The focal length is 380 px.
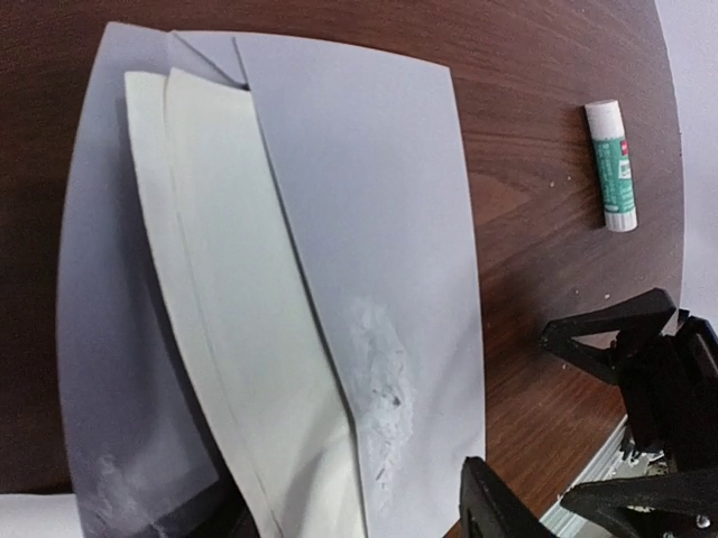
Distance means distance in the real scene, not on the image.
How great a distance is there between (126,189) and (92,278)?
2.4 cm

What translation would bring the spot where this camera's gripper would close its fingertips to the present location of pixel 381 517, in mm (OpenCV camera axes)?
(5, 50, 50)

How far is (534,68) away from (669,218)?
0.348m

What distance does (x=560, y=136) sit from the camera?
0.187m

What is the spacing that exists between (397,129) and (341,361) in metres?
0.082

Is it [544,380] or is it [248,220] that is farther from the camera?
[544,380]

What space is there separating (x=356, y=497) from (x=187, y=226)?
11.5 centimetres

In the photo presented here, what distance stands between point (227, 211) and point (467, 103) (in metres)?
0.108

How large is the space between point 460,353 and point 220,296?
10.5 centimetres

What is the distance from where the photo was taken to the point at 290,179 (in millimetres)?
106

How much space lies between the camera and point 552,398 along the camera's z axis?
0.725ft

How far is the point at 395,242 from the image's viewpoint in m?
0.131

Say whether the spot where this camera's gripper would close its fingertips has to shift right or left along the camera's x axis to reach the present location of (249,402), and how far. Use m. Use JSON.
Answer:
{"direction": "left", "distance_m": 0.036}

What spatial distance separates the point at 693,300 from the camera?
46.7cm

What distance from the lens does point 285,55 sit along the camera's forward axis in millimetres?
99

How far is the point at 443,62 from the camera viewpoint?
13.3 cm

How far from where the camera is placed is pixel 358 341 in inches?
4.93

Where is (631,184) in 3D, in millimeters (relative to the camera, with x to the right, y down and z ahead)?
(176, -65, 207)

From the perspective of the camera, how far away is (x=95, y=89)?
7.2 centimetres

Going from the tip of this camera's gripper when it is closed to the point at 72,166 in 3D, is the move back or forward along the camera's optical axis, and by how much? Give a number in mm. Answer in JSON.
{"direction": "back", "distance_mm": 21}

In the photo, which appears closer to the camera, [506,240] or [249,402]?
[249,402]

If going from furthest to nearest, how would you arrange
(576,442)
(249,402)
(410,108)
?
(576,442)
(410,108)
(249,402)

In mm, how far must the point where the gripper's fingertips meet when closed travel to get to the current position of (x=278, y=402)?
36

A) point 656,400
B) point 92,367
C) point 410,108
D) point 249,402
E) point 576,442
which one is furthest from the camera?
point 576,442

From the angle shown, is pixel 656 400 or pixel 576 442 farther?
pixel 576 442

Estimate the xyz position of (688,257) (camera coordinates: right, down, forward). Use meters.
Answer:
(0.504, -0.037, 0.450)

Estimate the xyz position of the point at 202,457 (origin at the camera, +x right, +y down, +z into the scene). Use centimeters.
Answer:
(-5.0, 5.4, 9.9)
